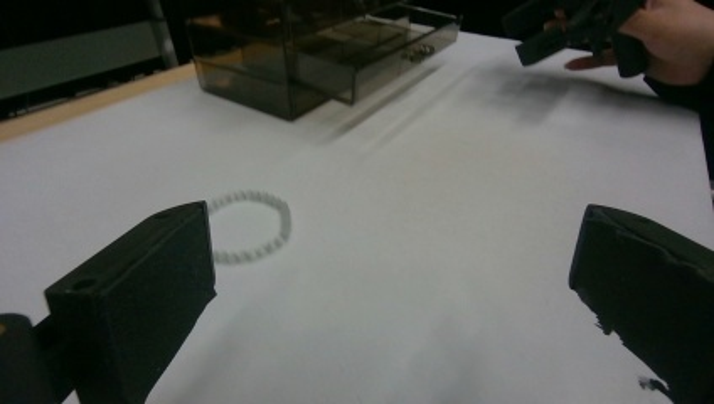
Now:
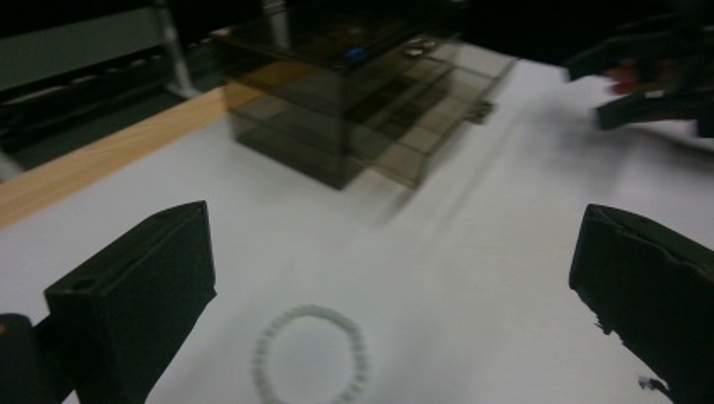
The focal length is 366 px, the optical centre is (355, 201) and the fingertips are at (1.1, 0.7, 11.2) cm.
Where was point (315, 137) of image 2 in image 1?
[267, 70]
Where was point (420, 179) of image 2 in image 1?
[355, 97]
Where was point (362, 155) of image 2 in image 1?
[307, 84]
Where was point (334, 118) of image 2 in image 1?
[279, 48]
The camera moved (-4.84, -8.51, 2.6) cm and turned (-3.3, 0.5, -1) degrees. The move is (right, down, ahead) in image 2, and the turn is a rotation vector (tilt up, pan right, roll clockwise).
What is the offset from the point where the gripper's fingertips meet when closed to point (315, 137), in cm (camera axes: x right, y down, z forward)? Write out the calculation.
Match in image 1: (267, 70)
Lens distortion: small
Corrected for the turn = (267, 70) rotated by (3.3, -0.5, 1) degrees = (264, 44)
Shift in y = 44 − 137 = -93 px
Pixels from centre = 44 − 201 = -157 px
Depth = (focal length × move down − pixels from centre × move ahead) / shift = (366 × (-8.51) − (-157) × 2.6) / (-93) = (-3114.66 − (-408.2)) / (-93) = -2706.46 / (-93) = 29.1 cm
Right of the camera = (x − centre x) × depth / focal length = (315 − 355) × 29.1 / 366 = -3.2 cm
Down from the camera = (y − centre y) × depth / focal length = (137 − 201) × 29.1 / 366 = -5.1 cm
From the fingertips = (right, down, depth) − fingertips = (-3.2, -5.1, 29.1) − (1.1, 0.7, 11.2) = (-4.3, -5.8, 17.9) cm
Between the fingers? no
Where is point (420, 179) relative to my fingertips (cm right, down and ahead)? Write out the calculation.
Match in image 1: (355, 97)
Lens distortion: small
Corrected for the turn = (355, 97) rotated by (3.3, -0.5, 1) degrees = (354, 74)
Shift in y = 74 − 179 = -105 px
Pixels from centre = 74 − 201 = -127 px
Depth = (focal length × move down − pixels from centre × move ahead) / shift = (366 × (-8.51) − (-127) × 2.6) / (-105) = (-3114.66 − (-330.2)) / (-105) = -2784.46 / (-105) = 26.5 cm
Right of the camera = (x − centre x) × depth / focal length = (420 − 355) × 26.5 / 366 = 4.7 cm
Down from the camera = (y − centre y) × depth / focal length = (179 − 201) × 26.5 / 366 = -1.6 cm
From the fingertips = (right, down, depth) − fingertips = (4.7, -1.6, 26.5) − (1.1, 0.7, 11.2) = (3.6, -2.3, 15.3) cm
Between the fingers? no
